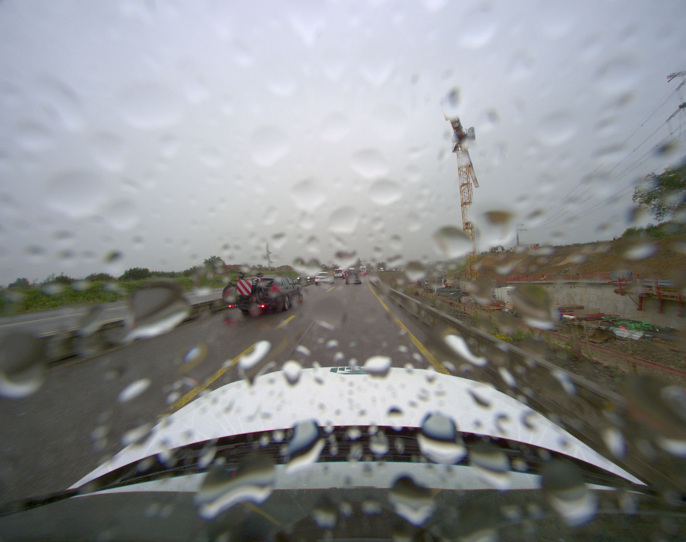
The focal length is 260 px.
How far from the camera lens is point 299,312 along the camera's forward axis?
32.1ft

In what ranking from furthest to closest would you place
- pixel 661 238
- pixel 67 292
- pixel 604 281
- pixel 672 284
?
pixel 661 238 → pixel 604 281 → pixel 672 284 → pixel 67 292

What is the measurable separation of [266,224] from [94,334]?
4.88 meters

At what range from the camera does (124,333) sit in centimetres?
606

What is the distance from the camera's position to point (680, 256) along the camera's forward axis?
31.4 metres

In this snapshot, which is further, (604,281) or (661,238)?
(661,238)

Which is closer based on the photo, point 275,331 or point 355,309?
point 275,331

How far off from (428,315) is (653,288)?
34460 mm

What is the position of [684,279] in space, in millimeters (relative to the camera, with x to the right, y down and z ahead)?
(33991, 1021, 25960)

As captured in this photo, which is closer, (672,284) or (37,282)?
(37,282)

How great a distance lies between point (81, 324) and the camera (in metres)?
8.66

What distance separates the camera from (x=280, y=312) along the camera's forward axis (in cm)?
880

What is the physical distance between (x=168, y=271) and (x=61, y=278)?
304 ft

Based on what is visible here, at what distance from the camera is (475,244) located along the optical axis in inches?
2009

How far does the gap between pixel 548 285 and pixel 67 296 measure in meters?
62.0

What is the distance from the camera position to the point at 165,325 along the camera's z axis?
736cm

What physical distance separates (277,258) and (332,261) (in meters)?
19.0

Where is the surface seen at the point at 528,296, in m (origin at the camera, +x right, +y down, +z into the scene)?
(28.06, 4.20, 39.94)

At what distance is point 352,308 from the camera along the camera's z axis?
10.4 meters

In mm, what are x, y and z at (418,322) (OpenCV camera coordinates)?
(1924, 1426, 6983)

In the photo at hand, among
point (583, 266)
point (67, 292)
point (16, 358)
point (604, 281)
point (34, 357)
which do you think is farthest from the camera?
point (583, 266)

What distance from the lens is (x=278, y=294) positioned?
345 inches

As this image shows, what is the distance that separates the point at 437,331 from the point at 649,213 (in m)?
70.0
